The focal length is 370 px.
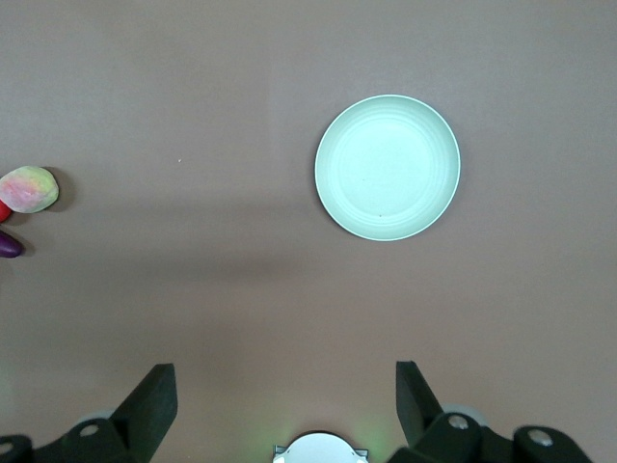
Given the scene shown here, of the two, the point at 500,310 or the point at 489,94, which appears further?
the point at 500,310

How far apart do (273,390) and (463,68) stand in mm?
639

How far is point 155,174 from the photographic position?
622 millimetres

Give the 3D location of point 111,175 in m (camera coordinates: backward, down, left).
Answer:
(-0.625, -0.098, 0.337)

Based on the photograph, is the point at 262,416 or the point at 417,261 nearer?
the point at 417,261

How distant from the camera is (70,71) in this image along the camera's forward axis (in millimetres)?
592

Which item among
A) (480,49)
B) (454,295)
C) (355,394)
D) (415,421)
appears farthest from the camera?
(355,394)

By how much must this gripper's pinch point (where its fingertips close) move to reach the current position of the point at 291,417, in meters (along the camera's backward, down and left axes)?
(-0.547, 0.293, 0.026)

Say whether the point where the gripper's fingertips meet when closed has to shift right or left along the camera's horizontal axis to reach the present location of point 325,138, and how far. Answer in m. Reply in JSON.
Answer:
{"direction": "right", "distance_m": 0.033}

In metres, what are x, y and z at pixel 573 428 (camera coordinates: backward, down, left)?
(-0.687, 0.364, -0.487)

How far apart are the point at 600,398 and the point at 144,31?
100.0 cm

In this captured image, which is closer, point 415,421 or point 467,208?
point 415,421

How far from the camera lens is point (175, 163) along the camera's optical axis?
0.616 meters

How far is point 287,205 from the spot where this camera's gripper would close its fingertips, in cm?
47.1

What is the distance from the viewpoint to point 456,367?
67.1 centimetres

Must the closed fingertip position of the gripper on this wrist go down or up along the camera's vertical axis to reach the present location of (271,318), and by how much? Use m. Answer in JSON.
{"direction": "down", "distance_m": 0.093}

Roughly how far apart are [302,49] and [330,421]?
65.7 centimetres

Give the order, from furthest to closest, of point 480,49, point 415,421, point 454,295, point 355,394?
point 355,394, point 454,295, point 480,49, point 415,421

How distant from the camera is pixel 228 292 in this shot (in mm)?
660

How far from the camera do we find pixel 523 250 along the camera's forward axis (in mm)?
619

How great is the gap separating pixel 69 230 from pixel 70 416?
382mm

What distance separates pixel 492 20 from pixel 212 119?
44.9 centimetres

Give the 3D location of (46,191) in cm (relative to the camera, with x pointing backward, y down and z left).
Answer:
(-60.3, -6.8, 43.1)

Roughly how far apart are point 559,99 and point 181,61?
587 mm

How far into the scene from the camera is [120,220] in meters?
0.641

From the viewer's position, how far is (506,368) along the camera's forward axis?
0.667m

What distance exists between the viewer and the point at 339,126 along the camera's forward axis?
1.889 ft
